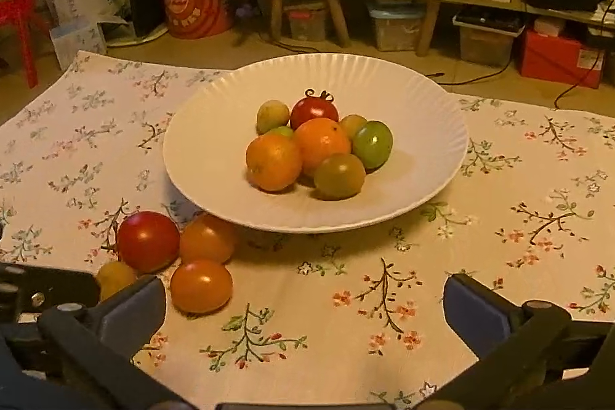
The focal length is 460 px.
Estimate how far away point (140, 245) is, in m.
0.259
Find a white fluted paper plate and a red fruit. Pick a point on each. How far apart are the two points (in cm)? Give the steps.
White fluted paper plate: at (207, 139), depth ≈ 32.7 cm
Red fruit: at (313, 106), depth ≈ 33.3 cm
Offset across the image ≈ 8.0 cm
Depth offset = 33.3 - 32.7 = 0.6 cm
Straight-line distance = √(offset across the image² + depth offset²) = √(8.0² + 0.6²) = 8.0 cm
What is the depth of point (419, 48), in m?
1.182
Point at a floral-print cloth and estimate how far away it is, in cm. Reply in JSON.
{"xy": [590, 214], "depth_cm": 26.5}
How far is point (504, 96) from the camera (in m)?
1.006
